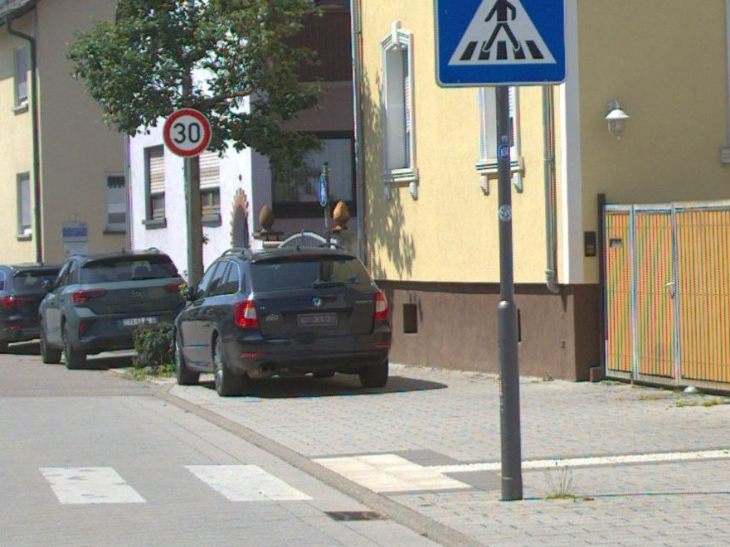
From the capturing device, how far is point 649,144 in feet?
93.2

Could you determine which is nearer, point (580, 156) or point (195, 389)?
point (580, 156)

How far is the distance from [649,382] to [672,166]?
2.19 m

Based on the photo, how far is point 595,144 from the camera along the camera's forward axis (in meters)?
28.3

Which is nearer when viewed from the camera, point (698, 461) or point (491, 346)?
point (698, 461)

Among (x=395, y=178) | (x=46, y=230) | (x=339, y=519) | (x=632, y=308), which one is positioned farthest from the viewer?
(x=46, y=230)

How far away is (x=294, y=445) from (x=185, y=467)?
1.71m

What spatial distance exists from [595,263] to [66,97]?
32573 mm

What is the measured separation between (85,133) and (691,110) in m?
32.5

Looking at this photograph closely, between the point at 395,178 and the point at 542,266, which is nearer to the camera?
the point at 542,266

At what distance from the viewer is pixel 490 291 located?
31814 mm

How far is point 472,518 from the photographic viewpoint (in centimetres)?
1554

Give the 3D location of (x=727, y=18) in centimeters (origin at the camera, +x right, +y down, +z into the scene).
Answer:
(365, -256, 2855)

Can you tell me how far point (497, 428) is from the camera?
22.5 meters

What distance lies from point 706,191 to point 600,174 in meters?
1.12

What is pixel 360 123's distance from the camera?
142ft

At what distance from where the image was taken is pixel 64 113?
59.7m

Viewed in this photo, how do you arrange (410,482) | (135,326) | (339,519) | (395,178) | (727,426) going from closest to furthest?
(339,519), (410,482), (727,426), (395,178), (135,326)

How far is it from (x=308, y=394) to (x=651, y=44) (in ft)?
16.1

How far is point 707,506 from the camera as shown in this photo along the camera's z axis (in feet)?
51.8

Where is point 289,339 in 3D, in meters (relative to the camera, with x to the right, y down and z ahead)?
(-0.76, 0.65, 28.35)

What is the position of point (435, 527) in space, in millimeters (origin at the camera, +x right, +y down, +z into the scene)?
(382, 1356, 15250)

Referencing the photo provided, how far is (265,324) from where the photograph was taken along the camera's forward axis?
2842 centimetres
